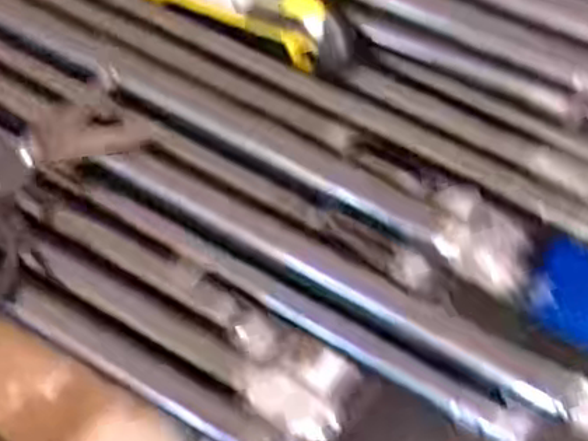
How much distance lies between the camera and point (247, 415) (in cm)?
46.8

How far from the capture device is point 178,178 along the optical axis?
0.52 metres

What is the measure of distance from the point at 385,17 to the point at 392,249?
13.1 centimetres

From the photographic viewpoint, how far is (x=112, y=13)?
0.58m

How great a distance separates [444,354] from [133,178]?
189 mm

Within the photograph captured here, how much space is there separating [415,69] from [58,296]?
9.33 inches

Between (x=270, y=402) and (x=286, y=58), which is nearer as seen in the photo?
(x=270, y=402)

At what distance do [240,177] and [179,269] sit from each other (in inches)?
2.51

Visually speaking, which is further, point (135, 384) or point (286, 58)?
point (286, 58)

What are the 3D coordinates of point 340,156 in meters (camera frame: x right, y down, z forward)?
(0.025, -0.035, 0.526)

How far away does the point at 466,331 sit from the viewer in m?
0.48

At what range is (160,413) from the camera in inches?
18.66

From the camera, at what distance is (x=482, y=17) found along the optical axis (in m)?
0.53

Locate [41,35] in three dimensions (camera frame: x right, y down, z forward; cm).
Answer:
(-14.8, -10.9, 55.0)

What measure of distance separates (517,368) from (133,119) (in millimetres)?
240

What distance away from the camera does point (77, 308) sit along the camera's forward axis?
19.24 inches

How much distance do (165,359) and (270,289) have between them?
0.220 feet

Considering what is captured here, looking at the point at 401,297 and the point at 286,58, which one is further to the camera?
the point at 286,58

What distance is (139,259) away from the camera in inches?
19.67

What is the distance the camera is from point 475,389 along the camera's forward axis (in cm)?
47.6

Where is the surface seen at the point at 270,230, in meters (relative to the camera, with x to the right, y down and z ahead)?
(-0.013, 0.005, 0.515)
